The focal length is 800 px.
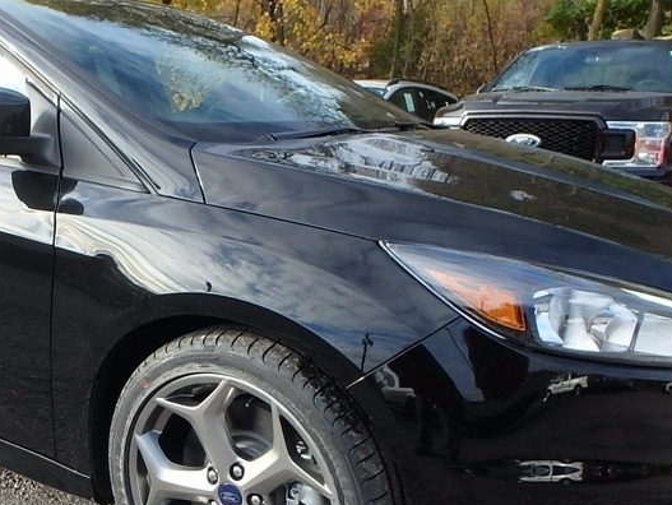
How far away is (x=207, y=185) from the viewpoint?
1.94 m

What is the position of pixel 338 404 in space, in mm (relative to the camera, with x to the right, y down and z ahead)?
(3, 327, 1725)

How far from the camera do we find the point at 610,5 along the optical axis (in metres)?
17.4

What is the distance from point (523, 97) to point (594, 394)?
15.7ft

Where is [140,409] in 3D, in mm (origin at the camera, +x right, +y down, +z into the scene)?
(-480, 389, 1920)

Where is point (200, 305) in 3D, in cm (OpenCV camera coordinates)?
(-31, 12, 181)

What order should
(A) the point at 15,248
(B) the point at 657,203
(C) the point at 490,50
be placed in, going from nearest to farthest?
(A) the point at 15,248 → (B) the point at 657,203 → (C) the point at 490,50

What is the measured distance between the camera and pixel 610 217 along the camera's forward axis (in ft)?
6.93

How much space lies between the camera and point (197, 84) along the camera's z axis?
247 cm

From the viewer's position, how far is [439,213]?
1862 mm

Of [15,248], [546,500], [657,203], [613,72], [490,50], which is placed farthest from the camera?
[490,50]

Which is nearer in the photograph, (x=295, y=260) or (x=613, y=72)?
(x=295, y=260)

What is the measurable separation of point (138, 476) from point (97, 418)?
189 mm

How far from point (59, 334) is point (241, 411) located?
0.53 meters

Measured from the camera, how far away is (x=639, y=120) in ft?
18.2

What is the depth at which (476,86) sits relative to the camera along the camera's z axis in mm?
20439

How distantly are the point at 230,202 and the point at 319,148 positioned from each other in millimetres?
471

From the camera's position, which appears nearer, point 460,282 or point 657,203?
point 460,282

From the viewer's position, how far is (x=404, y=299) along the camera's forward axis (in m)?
1.69

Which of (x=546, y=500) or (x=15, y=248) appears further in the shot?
(x=15, y=248)

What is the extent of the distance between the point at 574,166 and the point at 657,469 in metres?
1.28

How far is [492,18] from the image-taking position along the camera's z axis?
2200 cm

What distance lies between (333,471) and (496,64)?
19597 mm
